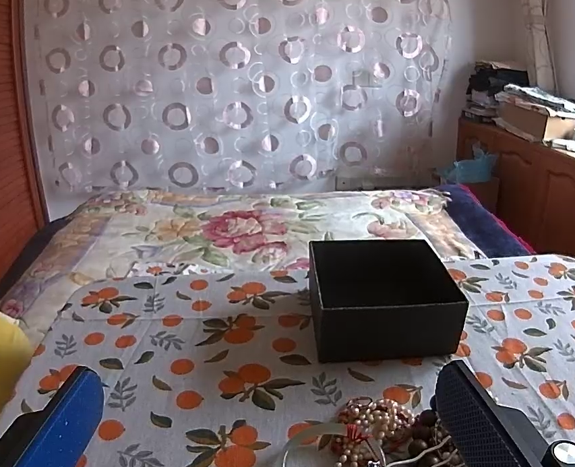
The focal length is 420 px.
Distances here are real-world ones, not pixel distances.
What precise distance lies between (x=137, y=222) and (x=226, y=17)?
1.261m

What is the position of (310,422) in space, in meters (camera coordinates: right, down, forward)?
(0.018, 0.138, 0.280)

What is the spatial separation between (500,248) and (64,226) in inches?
54.66

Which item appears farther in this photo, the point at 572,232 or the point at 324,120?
the point at 324,120

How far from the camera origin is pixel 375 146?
2.255 meters

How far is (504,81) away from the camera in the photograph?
1.941 meters

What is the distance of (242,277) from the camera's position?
47.3 centimetres

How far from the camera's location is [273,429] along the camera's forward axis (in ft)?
0.901

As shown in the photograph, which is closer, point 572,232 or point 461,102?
point 572,232

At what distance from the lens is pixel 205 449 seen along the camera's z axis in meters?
0.256

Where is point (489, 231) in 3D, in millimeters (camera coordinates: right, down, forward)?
(667, -12, 1254)

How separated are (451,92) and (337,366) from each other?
227.4cm

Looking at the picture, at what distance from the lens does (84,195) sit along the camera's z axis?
2.155 m

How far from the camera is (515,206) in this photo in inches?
71.64

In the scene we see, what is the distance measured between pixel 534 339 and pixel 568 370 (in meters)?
0.052

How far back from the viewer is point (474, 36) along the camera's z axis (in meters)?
2.079

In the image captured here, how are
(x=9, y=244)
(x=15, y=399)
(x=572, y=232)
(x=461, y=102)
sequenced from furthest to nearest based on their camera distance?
(x=461, y=102), (x=572, y=232), (x=9, y=244), (x=15, y=399)

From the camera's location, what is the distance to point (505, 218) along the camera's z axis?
6.261 ft

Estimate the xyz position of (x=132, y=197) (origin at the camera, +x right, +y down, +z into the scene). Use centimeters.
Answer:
(-56.2, -13.6, 143.5)

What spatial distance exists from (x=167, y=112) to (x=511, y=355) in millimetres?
2060

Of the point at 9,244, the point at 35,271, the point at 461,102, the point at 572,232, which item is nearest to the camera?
the point at 35,271

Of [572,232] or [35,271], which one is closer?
[35,271]

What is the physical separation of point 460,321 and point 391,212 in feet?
3.639
